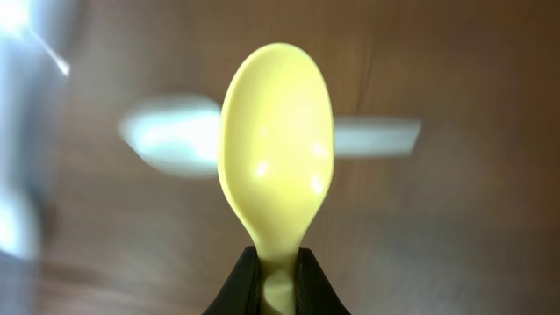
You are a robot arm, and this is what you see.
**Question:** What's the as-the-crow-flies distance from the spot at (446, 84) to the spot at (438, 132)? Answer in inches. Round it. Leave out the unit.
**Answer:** 1

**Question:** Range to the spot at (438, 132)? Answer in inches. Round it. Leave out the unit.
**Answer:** 6

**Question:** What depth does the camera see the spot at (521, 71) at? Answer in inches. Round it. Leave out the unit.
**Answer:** 6

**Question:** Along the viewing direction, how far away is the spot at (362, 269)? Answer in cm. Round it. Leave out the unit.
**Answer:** 17

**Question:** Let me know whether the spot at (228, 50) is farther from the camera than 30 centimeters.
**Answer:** No.

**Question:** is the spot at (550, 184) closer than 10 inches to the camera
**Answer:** Yes.

